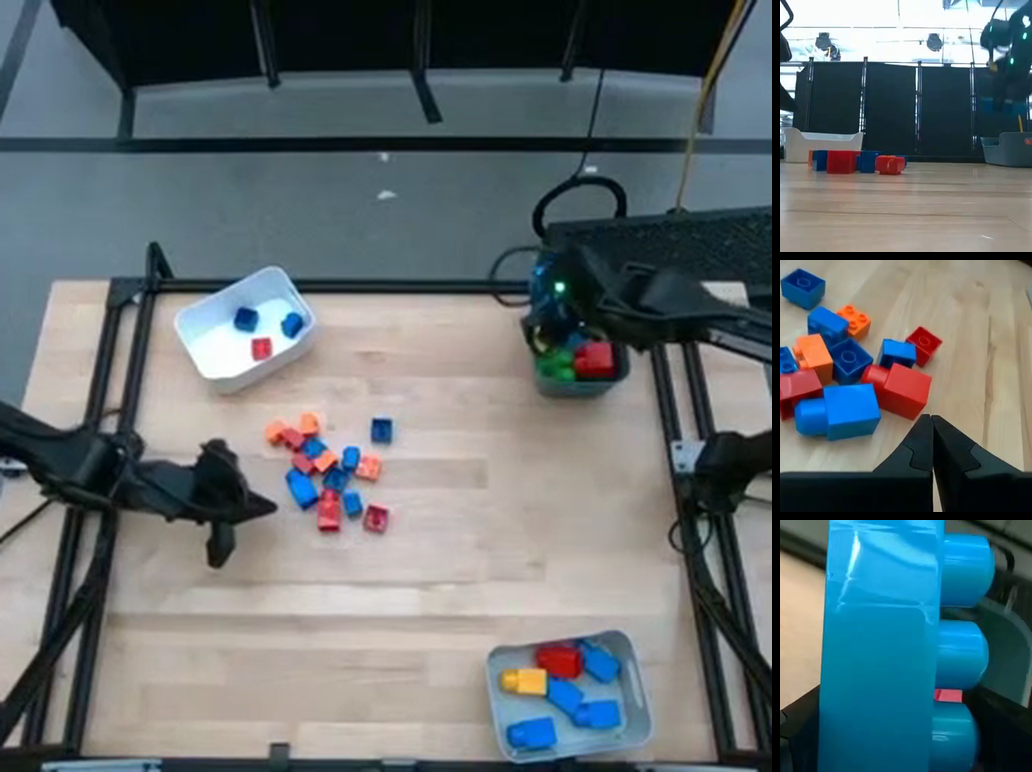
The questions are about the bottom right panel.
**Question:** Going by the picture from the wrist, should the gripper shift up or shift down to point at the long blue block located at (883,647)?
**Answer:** up

